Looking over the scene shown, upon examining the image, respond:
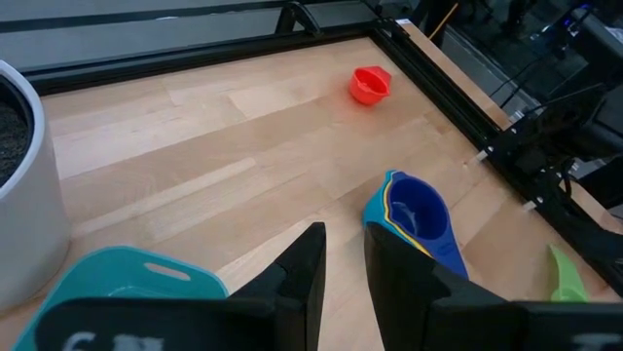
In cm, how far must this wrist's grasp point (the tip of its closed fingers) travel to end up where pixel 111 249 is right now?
18.6

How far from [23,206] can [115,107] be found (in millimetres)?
217

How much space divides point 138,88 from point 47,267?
220 millimetres

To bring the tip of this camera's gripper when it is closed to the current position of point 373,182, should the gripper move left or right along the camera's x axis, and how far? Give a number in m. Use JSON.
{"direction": "right", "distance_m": 0.066}

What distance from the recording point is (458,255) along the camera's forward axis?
32.0 cm

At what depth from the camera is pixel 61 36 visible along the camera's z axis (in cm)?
143.6

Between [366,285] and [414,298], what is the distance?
0.284 meters

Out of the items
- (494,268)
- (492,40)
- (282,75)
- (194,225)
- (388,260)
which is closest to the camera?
(388,260)

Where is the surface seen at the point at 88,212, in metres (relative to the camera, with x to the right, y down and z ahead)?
(-0.200, 0.029, 0.275)

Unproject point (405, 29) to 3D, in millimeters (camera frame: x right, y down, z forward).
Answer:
(193, -318, 667)

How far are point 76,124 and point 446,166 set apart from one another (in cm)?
47.5

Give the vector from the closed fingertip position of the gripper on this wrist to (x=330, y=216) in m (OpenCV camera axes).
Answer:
(0.008, 0.024, 0.252)

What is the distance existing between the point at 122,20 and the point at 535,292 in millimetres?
2018

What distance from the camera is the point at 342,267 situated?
0.333 metres

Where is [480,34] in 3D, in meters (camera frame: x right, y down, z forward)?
(1.443, -1.255, 2.717)

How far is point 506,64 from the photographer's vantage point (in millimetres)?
2615

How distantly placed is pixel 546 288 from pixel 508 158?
20.3 centimetres

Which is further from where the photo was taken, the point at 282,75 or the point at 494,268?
the point at 282,75

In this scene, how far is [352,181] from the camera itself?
0.400m

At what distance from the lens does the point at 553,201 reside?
495 millimetres

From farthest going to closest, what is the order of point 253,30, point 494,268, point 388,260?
point 253,30
point 494,268
point 388,260

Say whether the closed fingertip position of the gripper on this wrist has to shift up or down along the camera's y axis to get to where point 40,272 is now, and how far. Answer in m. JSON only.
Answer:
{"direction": "down", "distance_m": 0.045}

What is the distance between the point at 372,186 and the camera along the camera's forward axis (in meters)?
0.408

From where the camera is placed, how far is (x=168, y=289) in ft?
0.806

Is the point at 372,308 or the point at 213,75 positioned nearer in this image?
the point at 372,308

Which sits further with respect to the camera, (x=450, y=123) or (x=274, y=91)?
(x=450, y=123)

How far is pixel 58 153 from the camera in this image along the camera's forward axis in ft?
0.958
